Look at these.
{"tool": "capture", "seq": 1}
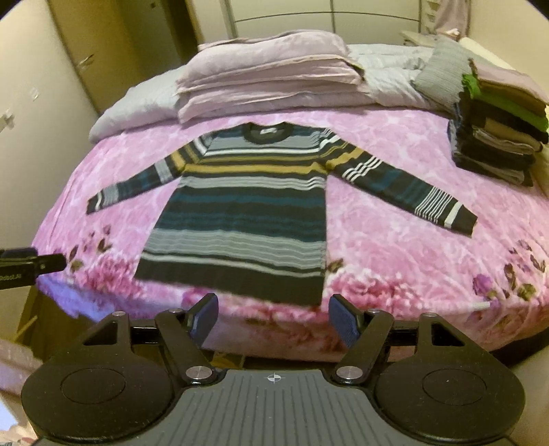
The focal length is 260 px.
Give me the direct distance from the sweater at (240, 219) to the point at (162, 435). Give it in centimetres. Close to 59.1 cm.
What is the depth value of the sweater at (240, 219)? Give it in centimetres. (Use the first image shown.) It's roughly 61.7 cm from the lens.
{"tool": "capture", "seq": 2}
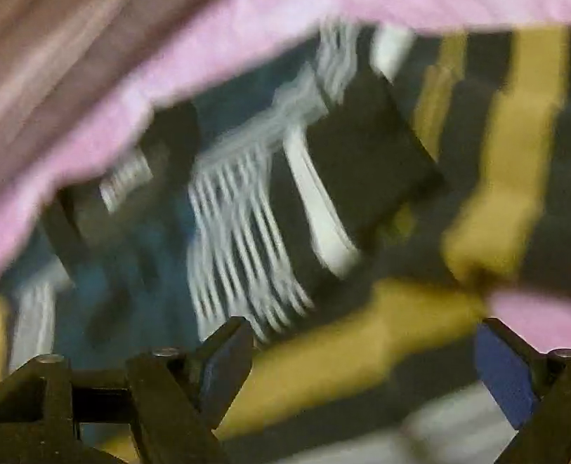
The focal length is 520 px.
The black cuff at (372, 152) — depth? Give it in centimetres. Depth: 26.5 cm.
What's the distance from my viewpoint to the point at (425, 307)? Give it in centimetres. About 21.9 cm from the camera.
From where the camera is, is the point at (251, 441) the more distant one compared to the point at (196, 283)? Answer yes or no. No
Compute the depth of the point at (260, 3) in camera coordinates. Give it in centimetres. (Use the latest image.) About 42.9 cm from the camera.
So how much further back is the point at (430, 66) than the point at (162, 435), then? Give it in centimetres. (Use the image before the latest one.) 70.2 cm, approximately.
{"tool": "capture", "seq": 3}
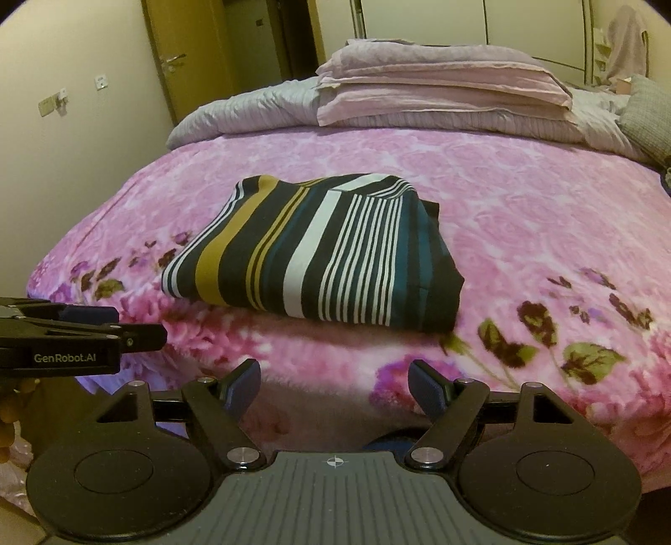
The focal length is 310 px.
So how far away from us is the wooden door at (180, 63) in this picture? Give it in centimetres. 148.4 cm.
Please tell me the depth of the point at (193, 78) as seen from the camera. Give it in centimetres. The depth is 162.4 cm.
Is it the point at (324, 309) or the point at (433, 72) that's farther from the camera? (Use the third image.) Farther: the point at (433, 72)
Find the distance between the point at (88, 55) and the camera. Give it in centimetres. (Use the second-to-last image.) 48.3 cm.
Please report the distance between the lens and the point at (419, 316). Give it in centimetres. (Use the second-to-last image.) Estimated at 21.9 cm.
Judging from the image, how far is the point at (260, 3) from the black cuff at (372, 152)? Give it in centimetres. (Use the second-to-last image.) Approximately 23.8 cm.
